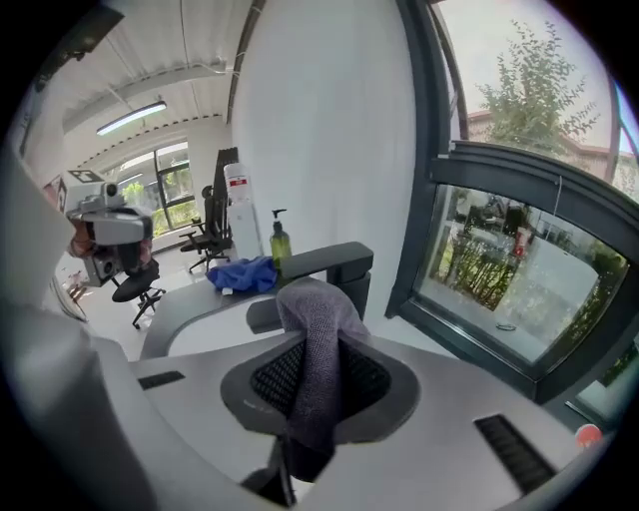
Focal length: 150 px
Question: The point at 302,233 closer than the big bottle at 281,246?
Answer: no

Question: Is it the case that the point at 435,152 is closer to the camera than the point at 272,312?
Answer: no

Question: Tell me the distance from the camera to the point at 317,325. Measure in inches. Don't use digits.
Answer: four inches

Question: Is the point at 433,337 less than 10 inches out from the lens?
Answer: no

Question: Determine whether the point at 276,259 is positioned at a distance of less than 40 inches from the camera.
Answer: yes

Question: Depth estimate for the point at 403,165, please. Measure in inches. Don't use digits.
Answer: thirteen inches

